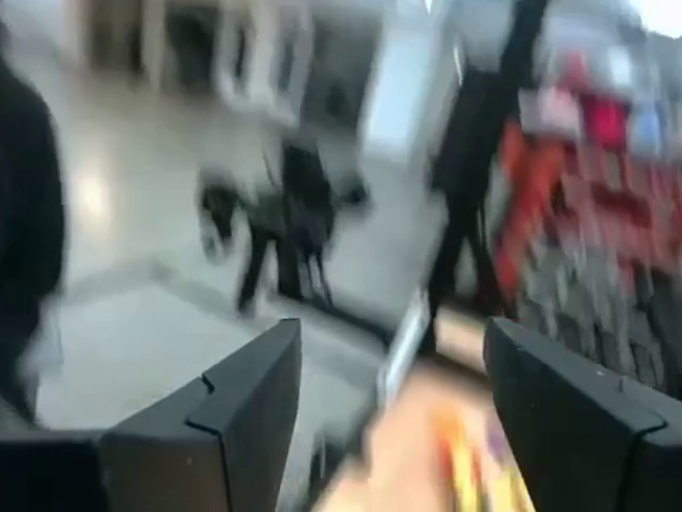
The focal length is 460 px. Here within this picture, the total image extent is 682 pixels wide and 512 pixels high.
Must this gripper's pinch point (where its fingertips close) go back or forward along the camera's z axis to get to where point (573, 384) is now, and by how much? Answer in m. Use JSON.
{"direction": "back", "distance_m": 0.038}

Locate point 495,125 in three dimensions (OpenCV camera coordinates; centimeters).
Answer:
(18.8, -15.8, 55.6)

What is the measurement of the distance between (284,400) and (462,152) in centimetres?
55.7

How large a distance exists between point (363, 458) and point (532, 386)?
51.3 cm

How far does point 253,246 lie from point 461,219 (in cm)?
29.6

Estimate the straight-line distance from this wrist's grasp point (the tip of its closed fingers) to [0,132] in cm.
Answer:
51.7

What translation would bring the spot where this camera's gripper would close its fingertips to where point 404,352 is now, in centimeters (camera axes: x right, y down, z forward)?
(8.2, 12.4, 57.8)

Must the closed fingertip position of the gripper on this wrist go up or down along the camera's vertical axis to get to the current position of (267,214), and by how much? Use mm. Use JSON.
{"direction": "up", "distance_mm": 78}

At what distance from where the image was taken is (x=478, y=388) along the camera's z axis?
0.73 m

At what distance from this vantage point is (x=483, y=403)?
2.297 ft

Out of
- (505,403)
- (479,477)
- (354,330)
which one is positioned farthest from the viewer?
(354,330)

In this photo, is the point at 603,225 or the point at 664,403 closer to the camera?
the point at 664,403

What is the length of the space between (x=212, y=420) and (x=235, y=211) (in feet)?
1.96

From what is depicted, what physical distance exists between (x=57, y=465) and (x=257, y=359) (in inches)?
1.85

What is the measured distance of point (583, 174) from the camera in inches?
89.26

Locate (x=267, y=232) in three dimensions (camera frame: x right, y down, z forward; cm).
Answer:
(-10.4, -3.3, 65.9)

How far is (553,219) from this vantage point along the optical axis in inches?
93.76

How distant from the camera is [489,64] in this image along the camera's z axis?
544 mm

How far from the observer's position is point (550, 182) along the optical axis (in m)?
2.37

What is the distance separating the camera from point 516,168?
2464 millimetres

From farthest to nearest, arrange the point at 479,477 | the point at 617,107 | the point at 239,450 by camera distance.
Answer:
the point at 617,107, the point at 479,477, the point at 239,450

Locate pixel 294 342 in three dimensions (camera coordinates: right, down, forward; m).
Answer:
(-0.009, 0.018, 0.094)

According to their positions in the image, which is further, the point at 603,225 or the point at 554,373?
the point at 603,225

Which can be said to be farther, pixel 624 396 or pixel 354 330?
pixel 354 330

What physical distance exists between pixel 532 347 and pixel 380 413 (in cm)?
58.4

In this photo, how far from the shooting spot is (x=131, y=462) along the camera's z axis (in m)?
0.04

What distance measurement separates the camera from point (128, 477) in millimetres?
39
